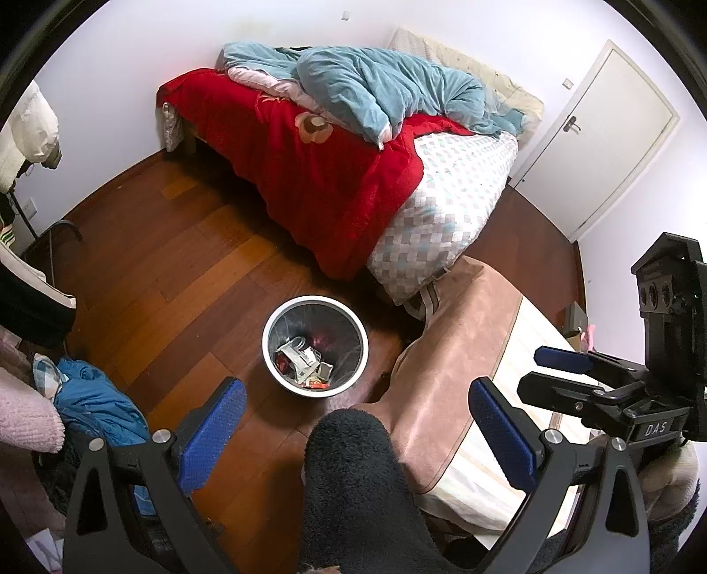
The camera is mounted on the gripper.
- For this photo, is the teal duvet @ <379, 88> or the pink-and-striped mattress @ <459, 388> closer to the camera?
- the pink-and-striped mattress
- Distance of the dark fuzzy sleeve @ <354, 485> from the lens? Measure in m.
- approximately 0.297 m
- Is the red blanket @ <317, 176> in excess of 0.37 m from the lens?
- yes
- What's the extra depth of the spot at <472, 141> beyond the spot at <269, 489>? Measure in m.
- approximately 0.501 m
